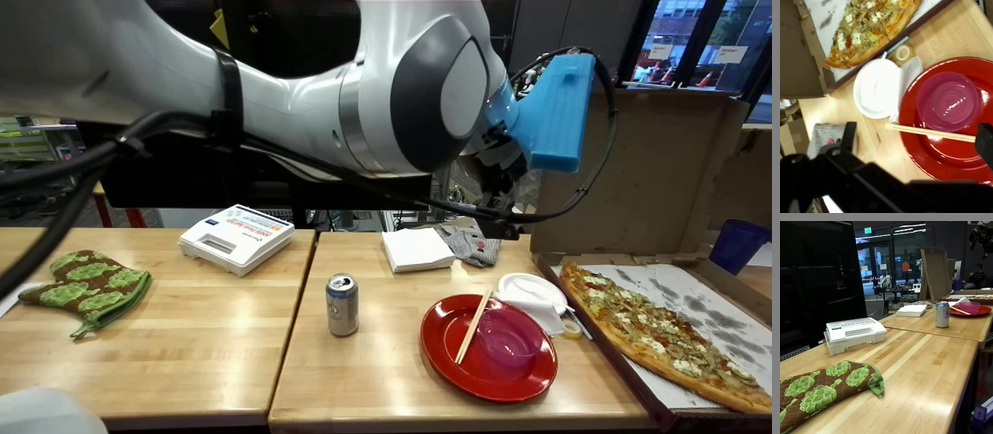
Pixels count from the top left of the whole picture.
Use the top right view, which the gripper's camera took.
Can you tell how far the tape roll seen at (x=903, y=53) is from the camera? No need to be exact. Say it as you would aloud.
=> Fifty-two centimetres
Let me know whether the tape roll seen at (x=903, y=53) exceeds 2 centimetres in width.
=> Yes
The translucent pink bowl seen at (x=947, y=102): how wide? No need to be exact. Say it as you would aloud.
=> Thirteen centimetres
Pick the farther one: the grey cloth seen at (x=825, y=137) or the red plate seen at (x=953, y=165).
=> The grey cloth
